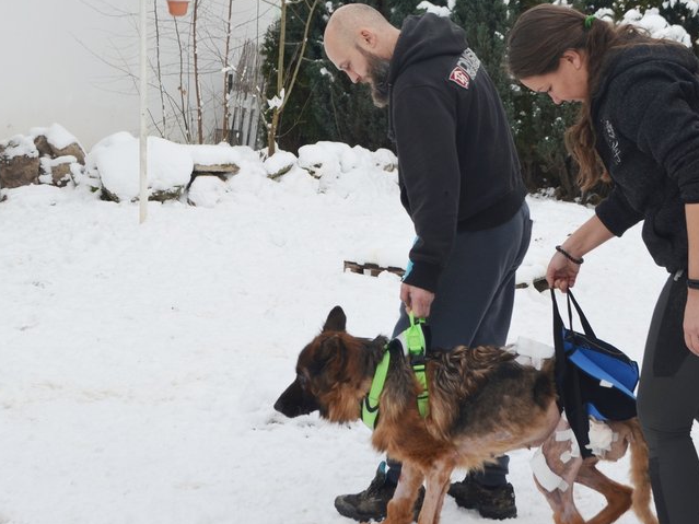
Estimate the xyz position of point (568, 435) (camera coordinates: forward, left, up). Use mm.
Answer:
(3036, -800, -636)

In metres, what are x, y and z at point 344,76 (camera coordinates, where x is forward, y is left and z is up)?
(11.36, 0.07, 2.47)

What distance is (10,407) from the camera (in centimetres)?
455

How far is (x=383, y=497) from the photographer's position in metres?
3.51

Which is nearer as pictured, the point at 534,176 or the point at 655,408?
the point at 655,408

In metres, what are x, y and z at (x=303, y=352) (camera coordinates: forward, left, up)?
(3.27, 0.18, -0.35)

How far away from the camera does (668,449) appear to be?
8.41 ft

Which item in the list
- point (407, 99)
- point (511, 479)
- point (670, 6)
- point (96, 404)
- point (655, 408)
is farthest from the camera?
point (670, 6)

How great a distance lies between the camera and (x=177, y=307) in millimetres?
6573

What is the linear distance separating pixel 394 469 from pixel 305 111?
8971 millimetres

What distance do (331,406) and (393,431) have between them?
287 mm

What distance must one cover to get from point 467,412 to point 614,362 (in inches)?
22.0

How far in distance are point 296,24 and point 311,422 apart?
844 centimetres

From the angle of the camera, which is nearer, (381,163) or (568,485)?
(568,485)

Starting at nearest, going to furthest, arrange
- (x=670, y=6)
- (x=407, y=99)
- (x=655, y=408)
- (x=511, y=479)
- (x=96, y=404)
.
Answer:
1. (x=655, y=408)
2. (x=407, y=99)
3. (x=511, y=479)
4. (x=96, y=404)
5. (x=670, y=6)

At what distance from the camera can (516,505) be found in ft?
11.9

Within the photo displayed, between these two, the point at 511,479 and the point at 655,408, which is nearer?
the point at 655,408

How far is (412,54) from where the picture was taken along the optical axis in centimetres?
310

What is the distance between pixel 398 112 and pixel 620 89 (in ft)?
2.87

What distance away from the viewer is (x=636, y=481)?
292 centimetres

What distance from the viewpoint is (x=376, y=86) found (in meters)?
3.31

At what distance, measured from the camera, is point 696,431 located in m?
4.35

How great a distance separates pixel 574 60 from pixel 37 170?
876 cm
